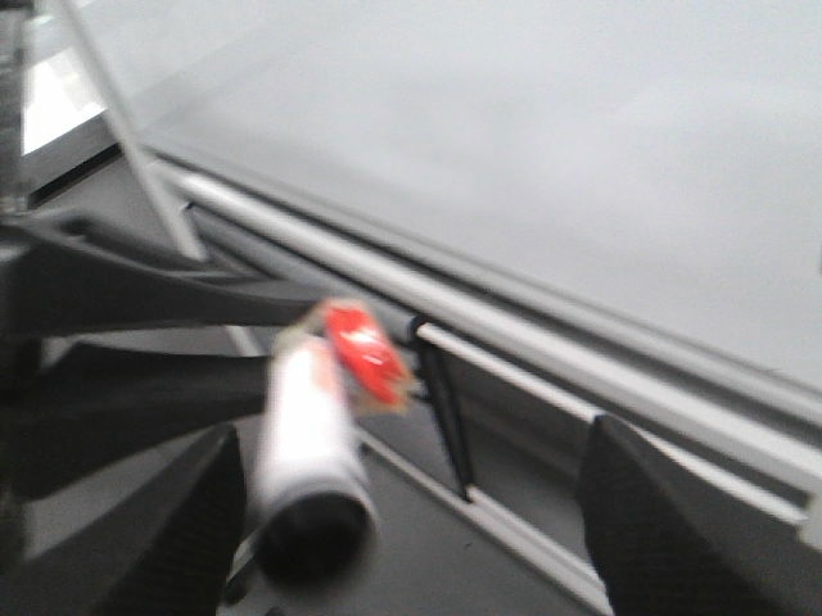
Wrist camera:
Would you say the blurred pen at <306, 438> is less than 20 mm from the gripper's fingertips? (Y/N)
N
